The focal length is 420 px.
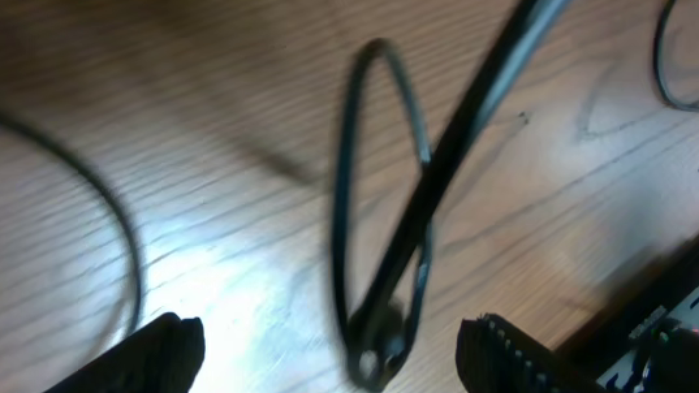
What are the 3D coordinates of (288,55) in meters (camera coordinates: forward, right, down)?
(0.181, -0.027, -0.061)

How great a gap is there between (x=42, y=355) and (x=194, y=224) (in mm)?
77

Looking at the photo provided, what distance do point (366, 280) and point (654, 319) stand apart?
0.27 meters

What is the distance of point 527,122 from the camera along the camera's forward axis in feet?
0.86

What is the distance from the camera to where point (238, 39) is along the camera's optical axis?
6.68 inches

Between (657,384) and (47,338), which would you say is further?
(657,384)

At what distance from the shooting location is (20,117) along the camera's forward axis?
140 millimetres

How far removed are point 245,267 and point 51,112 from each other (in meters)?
0.10

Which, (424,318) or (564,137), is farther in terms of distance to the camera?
(564,137)

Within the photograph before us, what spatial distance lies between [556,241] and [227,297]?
23.0 centimetres

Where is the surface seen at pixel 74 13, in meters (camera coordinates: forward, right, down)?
(0.141, -0.096, -0.064)

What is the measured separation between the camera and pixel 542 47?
0.25 metres

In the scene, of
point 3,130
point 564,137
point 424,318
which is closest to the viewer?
point 3,130

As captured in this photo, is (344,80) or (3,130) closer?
(3,130)

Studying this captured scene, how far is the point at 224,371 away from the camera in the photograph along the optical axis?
20.1cm

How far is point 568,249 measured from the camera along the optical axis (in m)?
0.31

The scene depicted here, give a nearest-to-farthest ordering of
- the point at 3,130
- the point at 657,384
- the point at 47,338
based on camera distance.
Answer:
the point at 3,130 < the point at 47,338 < the point at 657,384

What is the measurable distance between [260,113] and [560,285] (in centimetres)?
25.7

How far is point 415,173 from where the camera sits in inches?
9.01

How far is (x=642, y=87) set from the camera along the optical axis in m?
0.31

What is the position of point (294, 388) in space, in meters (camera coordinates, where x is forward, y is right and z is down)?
(0.223, -0.029, 0.101)

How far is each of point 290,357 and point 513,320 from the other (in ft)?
0.55

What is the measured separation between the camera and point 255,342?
8.09 inches
